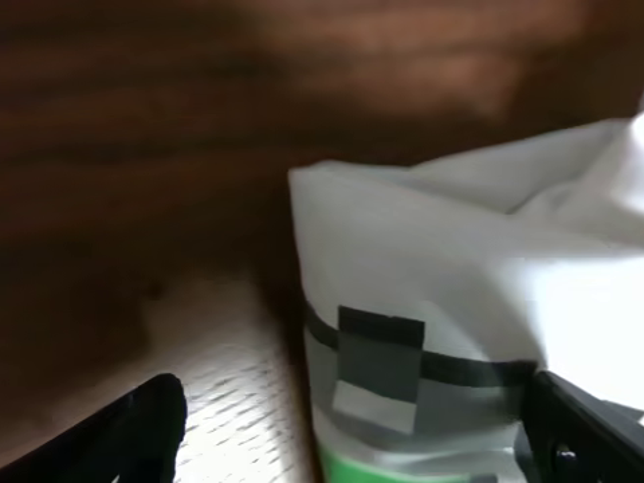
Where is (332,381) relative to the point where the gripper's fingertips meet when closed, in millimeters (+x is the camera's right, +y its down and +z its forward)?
(-4, 1, 14)

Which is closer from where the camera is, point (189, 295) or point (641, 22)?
point (189, 295)

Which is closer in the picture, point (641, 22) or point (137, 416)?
point (137, 416)

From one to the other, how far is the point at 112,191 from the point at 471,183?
0.315 feet

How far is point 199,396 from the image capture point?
4.62 inches

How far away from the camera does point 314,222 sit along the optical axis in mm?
108

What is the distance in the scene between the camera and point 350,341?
0.346ft

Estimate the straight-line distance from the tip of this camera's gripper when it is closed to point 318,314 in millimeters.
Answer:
22

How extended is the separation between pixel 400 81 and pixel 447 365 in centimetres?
8.5

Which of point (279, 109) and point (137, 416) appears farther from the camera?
point (279, 109)

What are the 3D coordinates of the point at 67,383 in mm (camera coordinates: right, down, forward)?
(-59, 33, 106)

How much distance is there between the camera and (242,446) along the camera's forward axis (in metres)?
0.123

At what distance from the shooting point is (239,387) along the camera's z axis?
12.1cm

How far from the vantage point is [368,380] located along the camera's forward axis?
0.106 metres

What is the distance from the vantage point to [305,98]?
122mm

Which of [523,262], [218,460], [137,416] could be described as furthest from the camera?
[218,460]

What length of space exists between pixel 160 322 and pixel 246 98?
0.061 metres

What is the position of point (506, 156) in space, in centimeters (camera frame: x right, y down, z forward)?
(5.7, -2.6, 13.1)

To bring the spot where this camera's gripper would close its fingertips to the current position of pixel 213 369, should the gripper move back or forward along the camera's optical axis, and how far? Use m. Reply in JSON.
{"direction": "forward", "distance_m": 0.023}

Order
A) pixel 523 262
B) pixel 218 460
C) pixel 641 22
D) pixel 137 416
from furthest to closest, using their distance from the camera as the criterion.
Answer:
pixel 641 22 > pixel 218 460 > pixel 523 262 > pixel 137 416

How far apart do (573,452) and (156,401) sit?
0.077 meters

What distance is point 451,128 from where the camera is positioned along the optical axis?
5.55 inches

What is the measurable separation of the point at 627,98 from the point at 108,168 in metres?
0.197

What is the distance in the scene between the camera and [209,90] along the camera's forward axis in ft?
0.368

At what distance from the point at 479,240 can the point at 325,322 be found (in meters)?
0.042

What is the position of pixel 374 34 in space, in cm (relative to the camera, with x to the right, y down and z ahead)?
(1.6, -6.1, 12.8)

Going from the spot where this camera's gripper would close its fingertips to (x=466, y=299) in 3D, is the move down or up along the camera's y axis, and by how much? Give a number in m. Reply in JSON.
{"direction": "up", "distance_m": 0.020}
